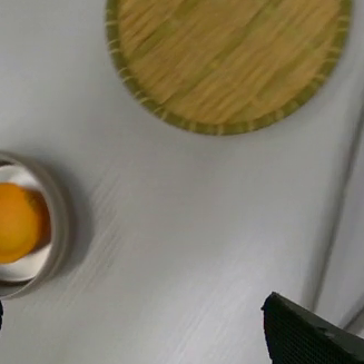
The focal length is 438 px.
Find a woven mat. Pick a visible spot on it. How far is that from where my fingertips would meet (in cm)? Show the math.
Where the fingertips would meet: pixel (129, 303), depth: about 14.9 cm
Woven mat: pixel (230, 45), depth: about 32.9 cm
Forward = object depth - fingertip depth = 32.9 - 14.9 = 18.0 cm
Right of the fingertips: about 7.2 cm
Down from the fingertips: about -17.1 cm
Straight-line distance = sqrt(forward^2 + right^2 + down^2) = sqrt(18.0^2 + 7.2^2 + (-17.1)^2) = 25.9 cm
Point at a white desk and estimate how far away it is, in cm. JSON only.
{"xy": [151, 196], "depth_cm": 35.6}
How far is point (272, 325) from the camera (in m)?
0.14
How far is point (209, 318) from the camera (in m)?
0.36
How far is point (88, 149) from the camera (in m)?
0.36
